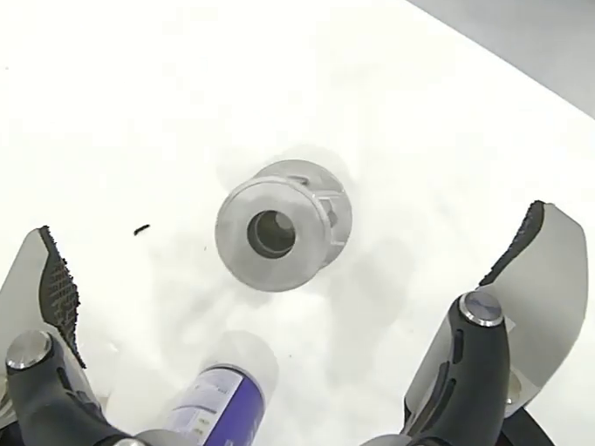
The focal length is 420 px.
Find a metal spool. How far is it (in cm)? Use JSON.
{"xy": [280, 233], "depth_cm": 16.5}
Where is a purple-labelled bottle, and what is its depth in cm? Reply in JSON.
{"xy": [229, 395], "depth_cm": 20.6}
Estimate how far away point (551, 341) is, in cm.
8.6
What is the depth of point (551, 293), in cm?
9.1
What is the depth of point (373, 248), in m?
0.21
